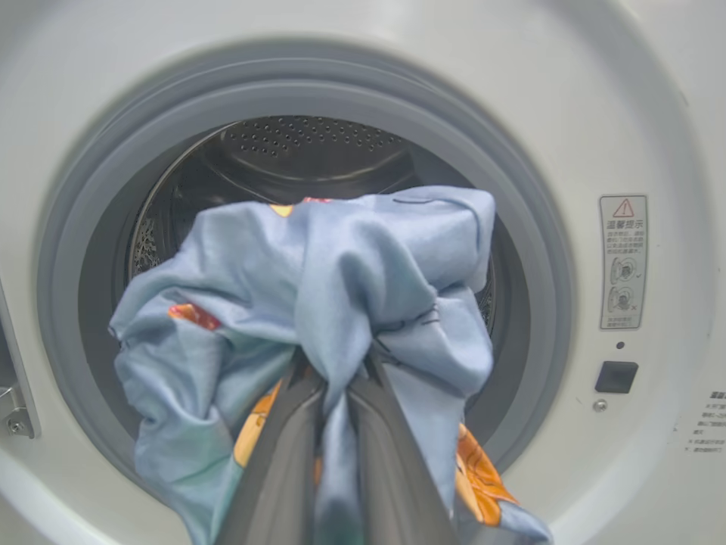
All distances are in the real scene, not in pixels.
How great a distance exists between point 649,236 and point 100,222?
311 millimetres

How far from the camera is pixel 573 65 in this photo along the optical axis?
0.637 feet

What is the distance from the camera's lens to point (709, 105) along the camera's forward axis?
0.193 meters

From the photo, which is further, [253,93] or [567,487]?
[567,487]

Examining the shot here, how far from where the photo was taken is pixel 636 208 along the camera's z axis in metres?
0.218

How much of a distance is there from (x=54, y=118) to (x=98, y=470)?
23.7 centimetres

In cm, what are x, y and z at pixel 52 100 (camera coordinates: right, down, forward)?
(-15.7, -8.8, 17.4)

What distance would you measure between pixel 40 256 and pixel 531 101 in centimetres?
28.4

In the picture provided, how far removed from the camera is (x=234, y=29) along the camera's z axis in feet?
0.576

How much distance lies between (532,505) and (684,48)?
295 mm

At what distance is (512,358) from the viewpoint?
250mm

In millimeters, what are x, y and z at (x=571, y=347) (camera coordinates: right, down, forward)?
(132, 48, 243)

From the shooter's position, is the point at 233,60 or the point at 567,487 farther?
the point at 567,487

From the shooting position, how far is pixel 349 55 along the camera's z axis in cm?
18.6

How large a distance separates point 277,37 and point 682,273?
0.839 feet

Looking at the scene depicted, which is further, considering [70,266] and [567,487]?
[567,487]

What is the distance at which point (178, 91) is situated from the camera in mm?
179

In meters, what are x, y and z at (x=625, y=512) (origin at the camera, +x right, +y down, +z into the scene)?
(0.178, 0.163, 0.251)

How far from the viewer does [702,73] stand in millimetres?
187

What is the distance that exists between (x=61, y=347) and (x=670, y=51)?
1.211ft

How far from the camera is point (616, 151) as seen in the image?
0.210 metres
